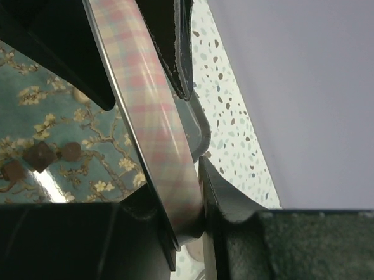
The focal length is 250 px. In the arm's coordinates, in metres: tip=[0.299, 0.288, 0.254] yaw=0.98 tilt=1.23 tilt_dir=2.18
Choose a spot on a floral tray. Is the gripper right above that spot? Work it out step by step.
Floral tray: at (22, 102)
Going straight down, the gripper lands at: (57, 171)
Offset right in the picture ≈ -0.048 m
Offset up in the picture ≈ 0.077 m
Picture right, in the arm's axes = (cos(yaw), sin(yaw)) = (cos(0.98), sin(0.98)) = (0.557, 0.830)
Picture up, in the arm's axes = (-sin(yaw), cos(yaw)) = (-0.830, 0.557)
Move = offset right × picture right + offset up × picture up = -0.048 × (0.557, 0.830) + 0.077 × (-0.830, 0.557) = (-0.091, 0.003) m
Target = tip + move = (0.299, 0.288) + (-0.091, 0.003) = (0.208, 0.291) m
Distance to move = √((-0.091)² + 0.003²) = 0.091 m
Lined up (within 0.02 m)? 0.091 ≥ 0.02, so no
